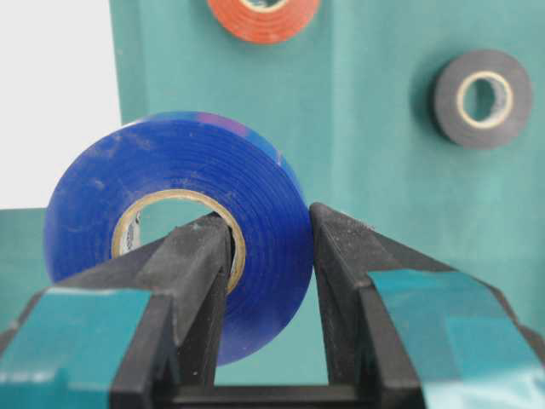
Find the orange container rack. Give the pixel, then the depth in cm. Orange container rack not found.
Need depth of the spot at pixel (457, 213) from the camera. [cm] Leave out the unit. 39.5
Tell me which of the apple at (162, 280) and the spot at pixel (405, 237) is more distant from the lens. Not visible.
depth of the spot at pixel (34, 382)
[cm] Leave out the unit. 7.1
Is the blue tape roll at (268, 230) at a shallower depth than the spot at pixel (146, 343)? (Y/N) N.
